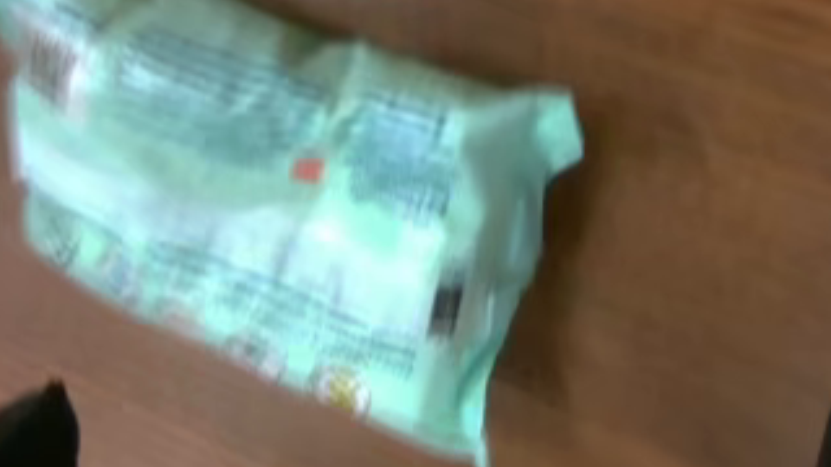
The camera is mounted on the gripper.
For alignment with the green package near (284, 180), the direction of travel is left.
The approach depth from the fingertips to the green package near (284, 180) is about 2.4 inches.
